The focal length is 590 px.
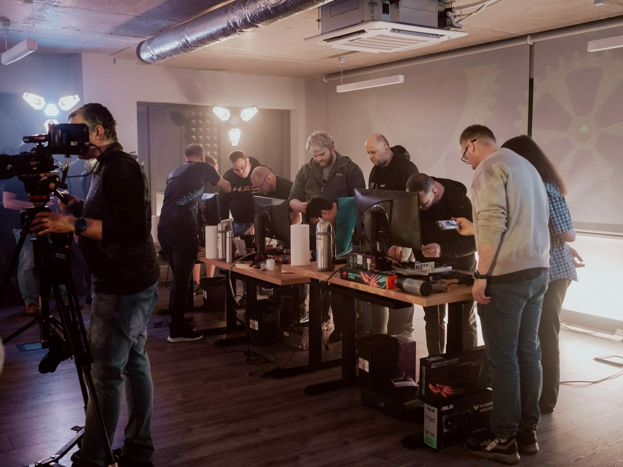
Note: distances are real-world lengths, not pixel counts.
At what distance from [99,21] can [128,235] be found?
3464mm

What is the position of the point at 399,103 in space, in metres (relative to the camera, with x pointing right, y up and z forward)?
(1.10, 1.62, 7.30)

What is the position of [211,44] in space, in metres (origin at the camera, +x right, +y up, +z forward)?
(-0.84, 1.58, 4.96)

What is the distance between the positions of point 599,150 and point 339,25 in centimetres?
265

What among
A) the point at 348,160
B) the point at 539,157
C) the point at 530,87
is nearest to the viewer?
the point at 539,157

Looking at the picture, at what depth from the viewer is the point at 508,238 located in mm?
2668

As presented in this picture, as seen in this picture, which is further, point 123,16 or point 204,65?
point 204,65

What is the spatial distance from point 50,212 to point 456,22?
3601 millimetres

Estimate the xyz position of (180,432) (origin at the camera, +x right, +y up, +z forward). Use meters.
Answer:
(-0.70, -1.06, 3.18)

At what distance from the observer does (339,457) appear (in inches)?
113

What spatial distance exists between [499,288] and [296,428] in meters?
1.34

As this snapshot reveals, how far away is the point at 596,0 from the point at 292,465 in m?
3.76

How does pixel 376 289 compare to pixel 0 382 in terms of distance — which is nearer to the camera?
pixel 376 289

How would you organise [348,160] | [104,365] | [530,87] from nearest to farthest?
1. [104,365]
2. [348,160]
3. [530,87]

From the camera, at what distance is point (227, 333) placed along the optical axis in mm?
5157

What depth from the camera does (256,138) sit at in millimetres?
8625

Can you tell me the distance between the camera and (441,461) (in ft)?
9.24

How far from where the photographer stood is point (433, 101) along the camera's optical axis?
6830 millimetres

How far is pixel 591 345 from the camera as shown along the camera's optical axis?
15.6ft

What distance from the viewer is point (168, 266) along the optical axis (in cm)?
728

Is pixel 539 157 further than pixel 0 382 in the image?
No

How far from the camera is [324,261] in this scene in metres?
3.69

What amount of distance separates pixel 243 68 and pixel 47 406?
5.20m
